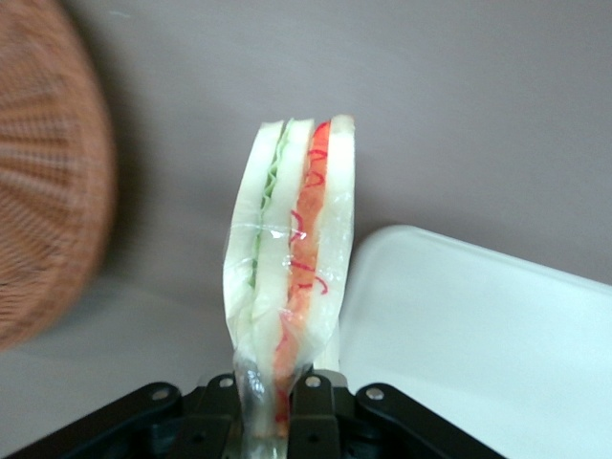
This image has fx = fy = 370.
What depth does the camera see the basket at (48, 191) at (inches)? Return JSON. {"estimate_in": 10.6}
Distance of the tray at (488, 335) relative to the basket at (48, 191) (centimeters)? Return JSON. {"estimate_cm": 34.9}
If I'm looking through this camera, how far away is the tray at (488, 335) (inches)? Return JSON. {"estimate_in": 11.4}
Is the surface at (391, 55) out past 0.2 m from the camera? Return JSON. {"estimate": true}
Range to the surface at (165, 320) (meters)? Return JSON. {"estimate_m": 0.304}
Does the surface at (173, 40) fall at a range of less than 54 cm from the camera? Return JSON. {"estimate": true}
